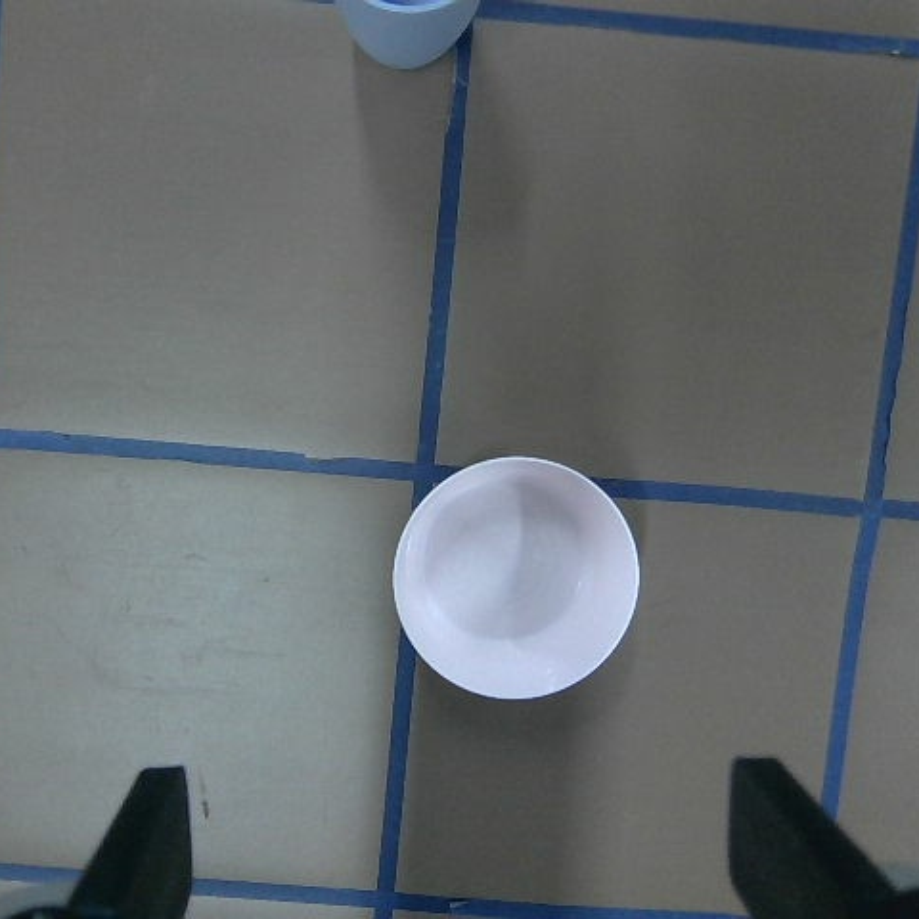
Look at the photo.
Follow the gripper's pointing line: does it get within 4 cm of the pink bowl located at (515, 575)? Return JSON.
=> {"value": false}
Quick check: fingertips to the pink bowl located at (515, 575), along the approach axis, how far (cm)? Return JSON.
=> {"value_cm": 31.1}
